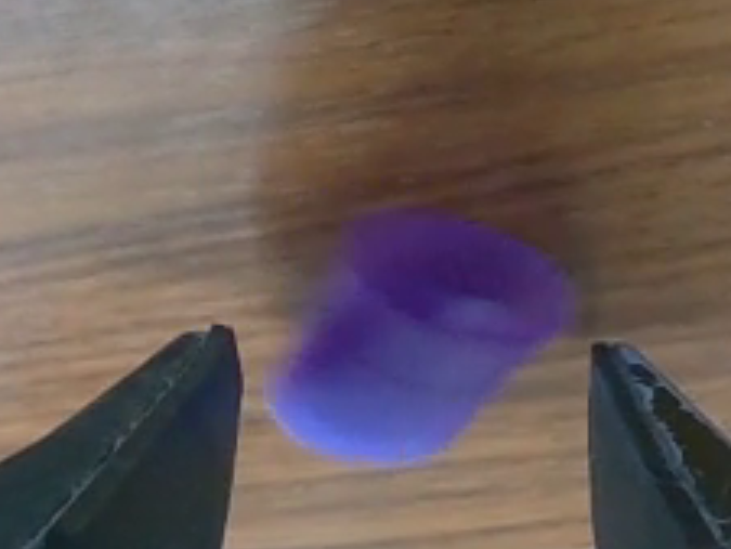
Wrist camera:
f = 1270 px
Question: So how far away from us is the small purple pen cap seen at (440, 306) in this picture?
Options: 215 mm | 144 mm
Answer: 144 mm

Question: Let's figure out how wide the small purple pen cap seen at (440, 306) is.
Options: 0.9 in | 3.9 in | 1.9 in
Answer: 0.9 in

